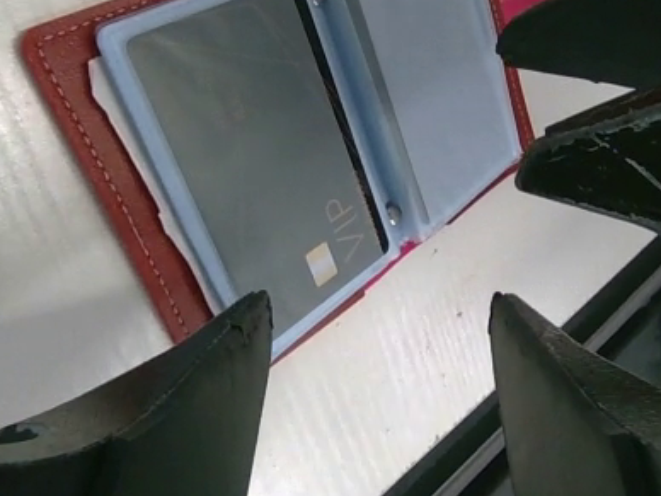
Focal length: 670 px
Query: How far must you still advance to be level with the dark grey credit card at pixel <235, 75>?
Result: The dark grey credit card at pixel <235, 75> is 5.6 centimetres ahead.
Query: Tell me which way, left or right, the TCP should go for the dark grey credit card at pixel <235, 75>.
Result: Left for the dark grey credit card at pixel <235, 75>.
